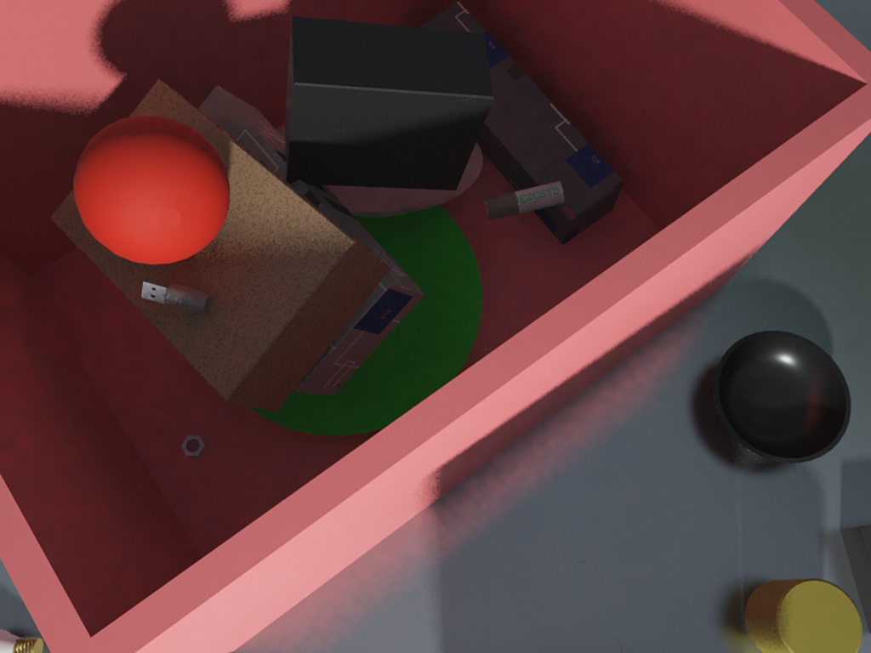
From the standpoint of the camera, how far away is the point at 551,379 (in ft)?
1.211

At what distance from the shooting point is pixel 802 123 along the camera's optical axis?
38.2 centimetres

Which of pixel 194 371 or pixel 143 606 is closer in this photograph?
pixel 143 606

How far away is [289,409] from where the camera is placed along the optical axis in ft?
1.620

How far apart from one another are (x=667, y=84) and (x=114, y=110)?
32.5 centimetres

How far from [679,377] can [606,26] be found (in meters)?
0.228

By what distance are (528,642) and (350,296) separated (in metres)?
0.241

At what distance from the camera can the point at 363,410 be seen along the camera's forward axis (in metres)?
0.496

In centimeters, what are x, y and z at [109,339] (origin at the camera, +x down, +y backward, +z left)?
(0.9, -52.5, 21.8)

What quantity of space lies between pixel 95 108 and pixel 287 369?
206 millimetres

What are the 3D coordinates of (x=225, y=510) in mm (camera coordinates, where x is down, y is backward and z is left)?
(115, -489, 131)

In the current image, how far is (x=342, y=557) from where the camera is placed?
0.424m

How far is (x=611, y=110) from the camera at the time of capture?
0.516 meters

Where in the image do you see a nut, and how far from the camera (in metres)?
[187, 445], 0.498 metres

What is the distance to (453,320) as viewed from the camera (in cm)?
51.6

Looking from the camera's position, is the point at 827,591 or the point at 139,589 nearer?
the point at 139,589

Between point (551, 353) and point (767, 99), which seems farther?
point (767, 99)

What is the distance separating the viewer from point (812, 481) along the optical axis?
19.69 inches

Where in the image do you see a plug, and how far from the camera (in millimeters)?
(177,296), 365 millimeters
